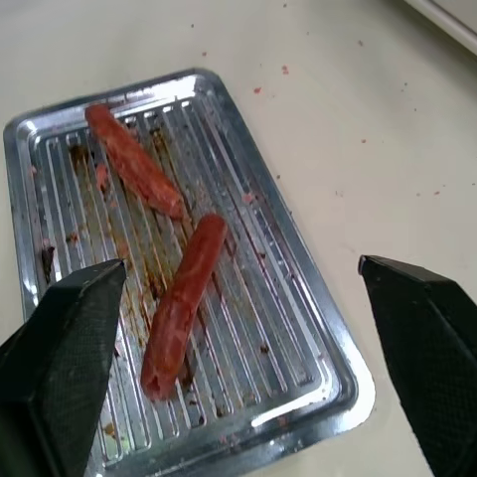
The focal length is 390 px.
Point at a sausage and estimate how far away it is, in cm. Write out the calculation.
Pixel: (172, 322)
Endpoints: (148, 396), (210, 214)
Span in pixels = √((210 − 148)² + (396 − 214)²) = 192 px
True span ≈ 9.7 cm
Depth = focal length × true span ÷ span in pixels = 390 × 9.7 ÷ 192 = 19.7 cm
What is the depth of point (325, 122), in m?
0.267
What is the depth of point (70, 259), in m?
0.213
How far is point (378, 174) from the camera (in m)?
0.246
